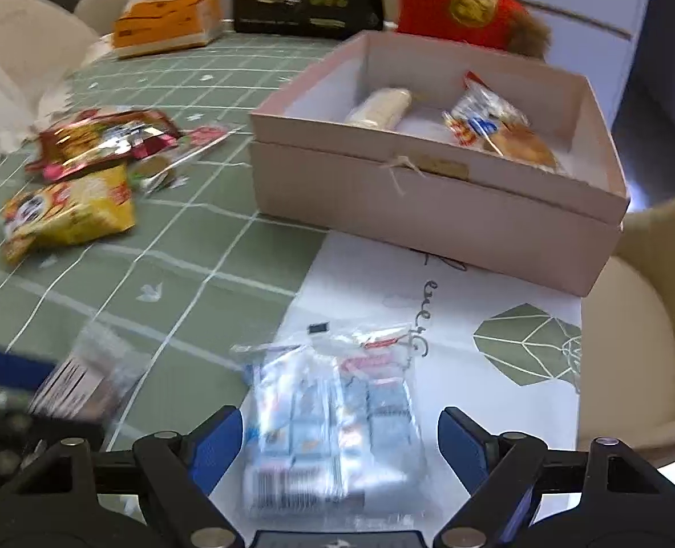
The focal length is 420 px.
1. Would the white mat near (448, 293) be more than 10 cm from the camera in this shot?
yes
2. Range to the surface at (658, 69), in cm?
roughly 223.2 cm
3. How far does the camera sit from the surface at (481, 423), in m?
roughly 0.160 m
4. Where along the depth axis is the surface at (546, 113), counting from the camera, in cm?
roughly 31.7 cm
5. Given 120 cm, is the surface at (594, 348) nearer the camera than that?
yes
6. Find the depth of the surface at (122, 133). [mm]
roughly 310 mm
